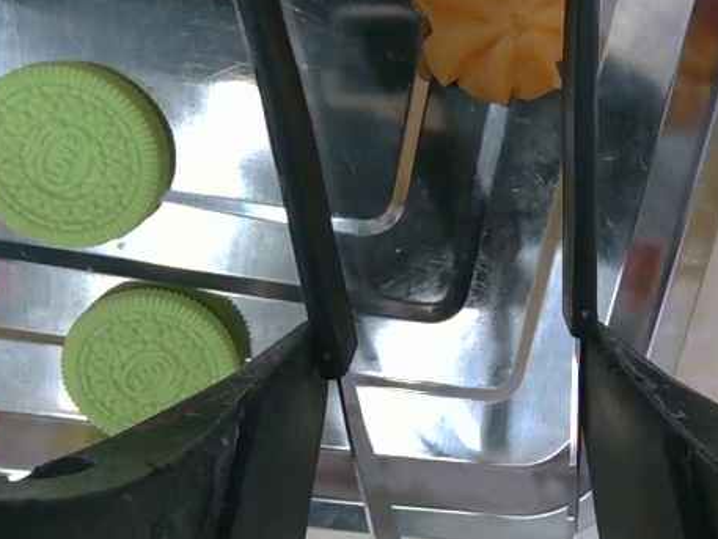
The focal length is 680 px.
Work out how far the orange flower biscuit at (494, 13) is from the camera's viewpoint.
15.6cm.
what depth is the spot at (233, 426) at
9.4cm.
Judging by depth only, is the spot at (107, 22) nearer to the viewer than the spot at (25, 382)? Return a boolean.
True
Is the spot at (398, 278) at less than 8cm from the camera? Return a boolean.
False
